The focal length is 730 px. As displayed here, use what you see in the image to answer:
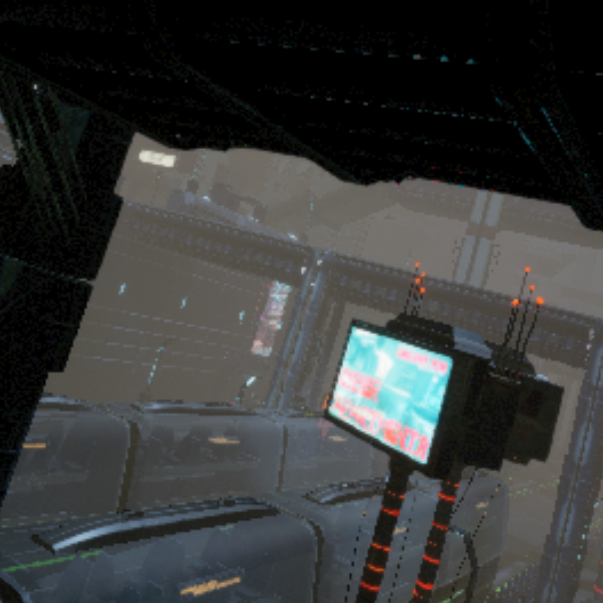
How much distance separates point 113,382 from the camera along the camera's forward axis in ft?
149

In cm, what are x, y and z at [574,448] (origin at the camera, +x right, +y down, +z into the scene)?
(1060, 548, 2904)

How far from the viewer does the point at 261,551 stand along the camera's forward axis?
17.8 meters

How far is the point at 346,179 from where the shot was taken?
392 centimetres

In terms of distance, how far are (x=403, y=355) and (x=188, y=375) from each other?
137 ft

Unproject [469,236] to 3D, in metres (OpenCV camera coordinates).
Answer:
(13.23, -5.31, 56.53)

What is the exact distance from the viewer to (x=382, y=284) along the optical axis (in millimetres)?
34333

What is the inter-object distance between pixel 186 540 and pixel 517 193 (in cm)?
2274

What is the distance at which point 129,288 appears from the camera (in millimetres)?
44258

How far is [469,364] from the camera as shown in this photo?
29.1 feet

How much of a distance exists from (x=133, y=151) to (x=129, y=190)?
4403 mm

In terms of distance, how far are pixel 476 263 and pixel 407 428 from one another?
48.1m

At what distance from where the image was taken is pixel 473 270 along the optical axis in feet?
184

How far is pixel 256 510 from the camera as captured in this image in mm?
16219

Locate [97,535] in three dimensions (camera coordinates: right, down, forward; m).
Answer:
(-3.13, 3.51, 12.31)

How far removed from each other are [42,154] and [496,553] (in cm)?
2994

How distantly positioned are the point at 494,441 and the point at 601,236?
48.4 m

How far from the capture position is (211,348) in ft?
171
